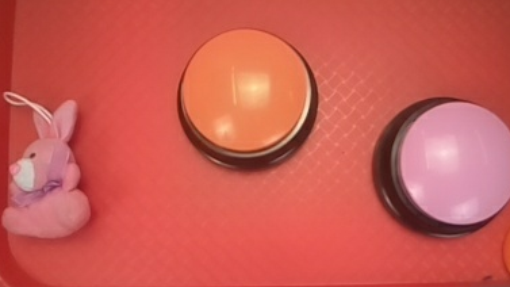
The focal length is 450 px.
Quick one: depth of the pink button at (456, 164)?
~0.251 m
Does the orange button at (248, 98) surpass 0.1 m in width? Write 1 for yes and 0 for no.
0
